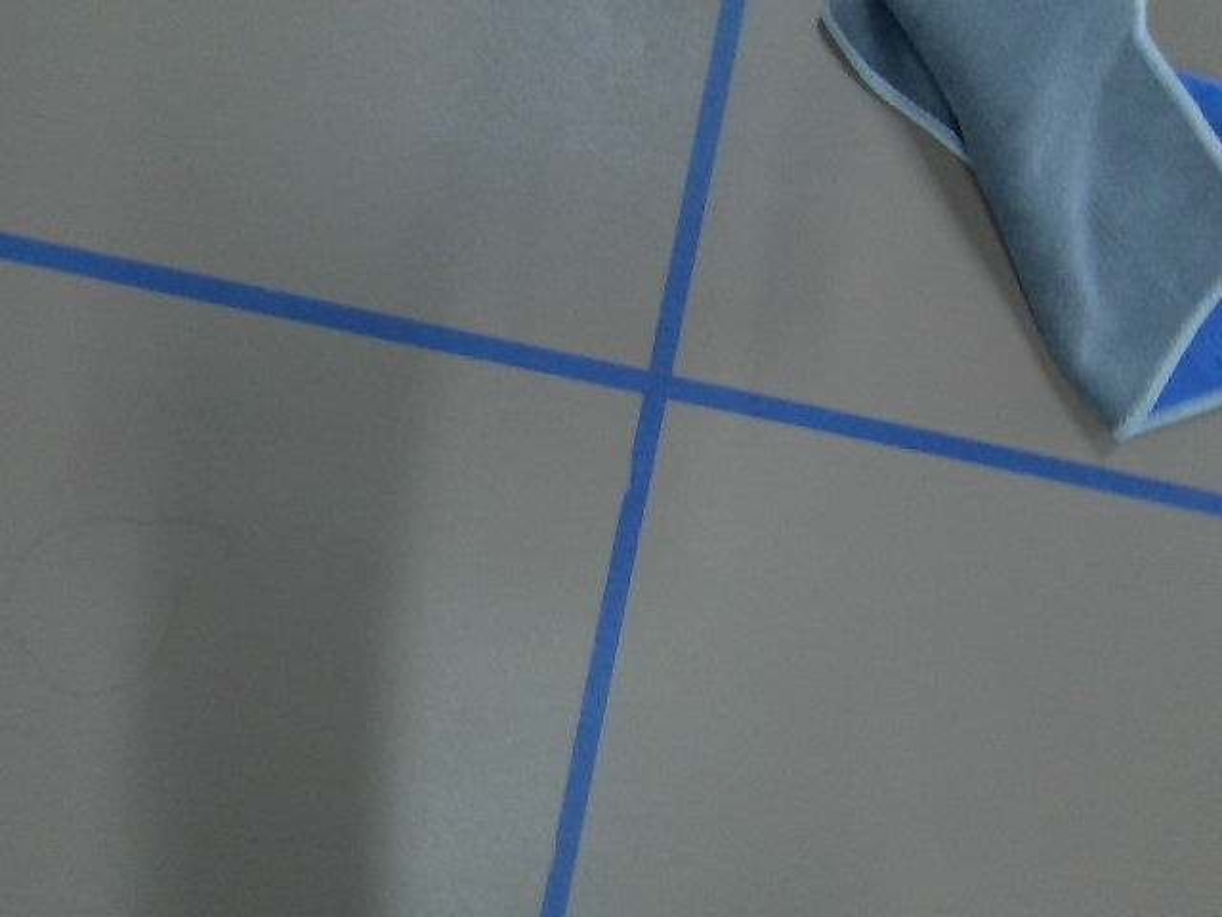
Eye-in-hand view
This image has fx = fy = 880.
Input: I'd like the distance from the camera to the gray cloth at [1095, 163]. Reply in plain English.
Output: The camera is separated from the gray cloth at [1095, 163] by 38.2 centimeters.
